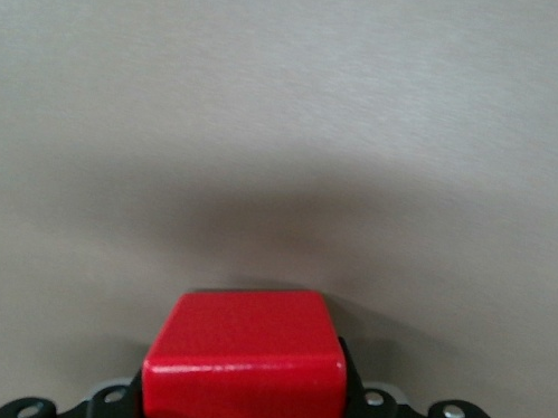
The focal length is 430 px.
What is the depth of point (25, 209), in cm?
15.9
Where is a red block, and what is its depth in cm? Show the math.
Location: (245, 368)
Endpoints: (142, 374), (344, 374)
Span in the image = 344 - 142 = 202 px
Real span ≈ 5.0 cm
Distance = focal length × real span / span in the image = 430 × 5.0 / 202 = 10.6 cm
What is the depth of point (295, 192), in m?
0.15
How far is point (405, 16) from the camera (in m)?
0.14
